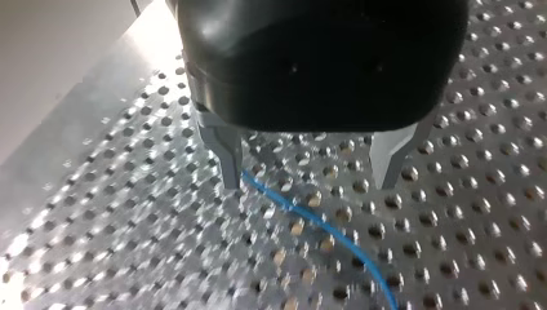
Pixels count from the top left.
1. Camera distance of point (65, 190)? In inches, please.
10.5 in
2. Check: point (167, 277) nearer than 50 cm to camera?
yes
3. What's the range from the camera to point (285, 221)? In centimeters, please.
22.9 cm
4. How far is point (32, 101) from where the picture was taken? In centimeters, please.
32.4 cm
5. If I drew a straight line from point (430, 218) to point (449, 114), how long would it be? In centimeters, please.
6.7 cm
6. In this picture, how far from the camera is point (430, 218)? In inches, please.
8.5 in
